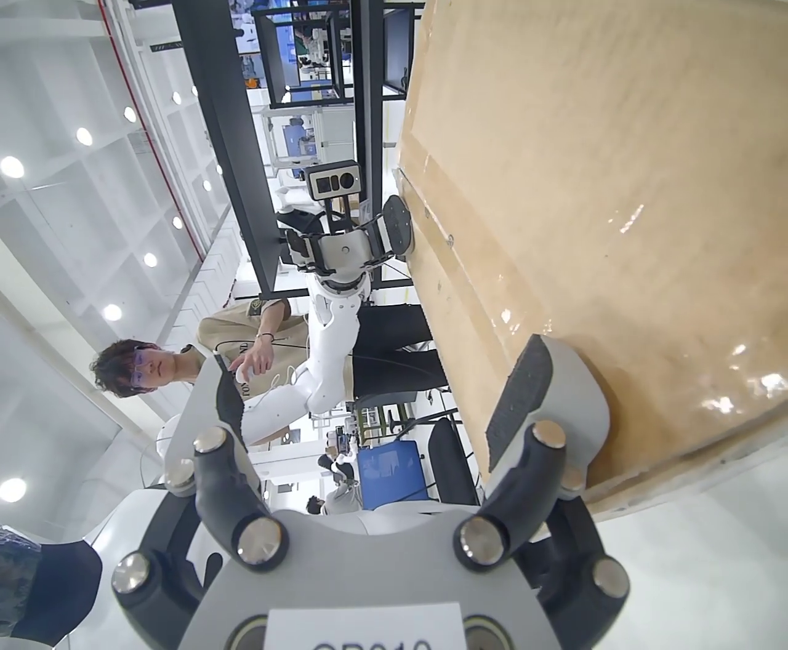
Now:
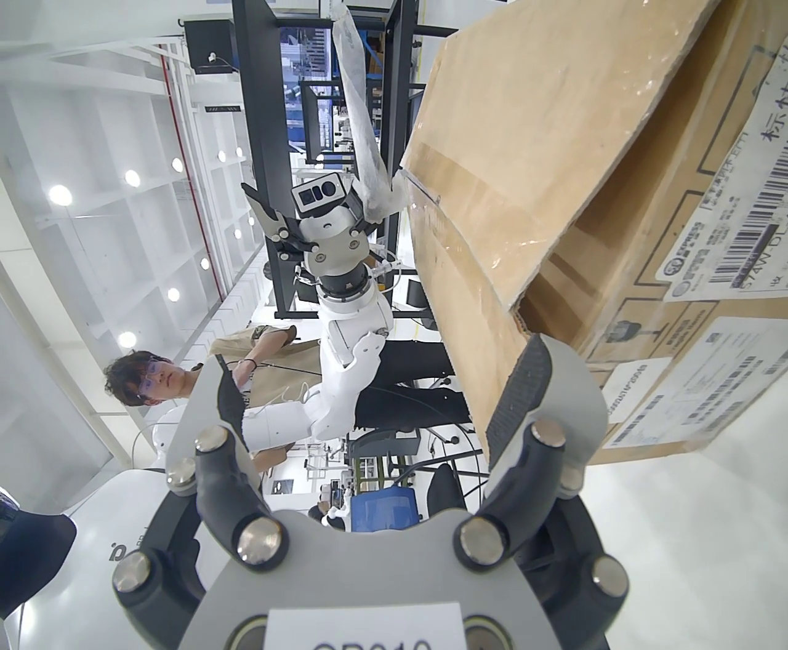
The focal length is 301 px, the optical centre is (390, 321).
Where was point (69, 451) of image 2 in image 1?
[77, 426]
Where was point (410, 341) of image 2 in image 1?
[401, 305]
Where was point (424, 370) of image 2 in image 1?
[415, 336]
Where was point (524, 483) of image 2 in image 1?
on the gripper
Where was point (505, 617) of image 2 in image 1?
on the gripper
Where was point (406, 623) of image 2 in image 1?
on the gripper
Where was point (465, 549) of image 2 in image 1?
on the gripper
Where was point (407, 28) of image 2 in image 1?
out of view
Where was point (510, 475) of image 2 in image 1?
on the gripper
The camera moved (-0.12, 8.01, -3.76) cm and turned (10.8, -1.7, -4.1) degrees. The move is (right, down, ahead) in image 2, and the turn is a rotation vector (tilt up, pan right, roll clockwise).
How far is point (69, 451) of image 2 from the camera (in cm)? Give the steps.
Same point in image 1: (77, 426)
Lens distortion: too large to triangulate
Depth by eye ≈ 283.2 cm
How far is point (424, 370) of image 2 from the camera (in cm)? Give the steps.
Same point in image 1: (415, 336)
Lens distortion: small
Corrected for the turn = (415, 336) rotated by (-10.8, 1.7, 4.1) degrees = (422, 396)
Parallax in y = 396 − 370 = 26 px
Pixels from centre = 396 − 321 = 75 px
Depth = (focal length × move down − pixels from centre × move ahead) ÷ parallax = (301 × 8.01 − 75 × (-3.76)) ÷ 26 = (2411.01 − (-282)) ÷ 26 = 2693.01 ÷ 26 = 103.6 cm
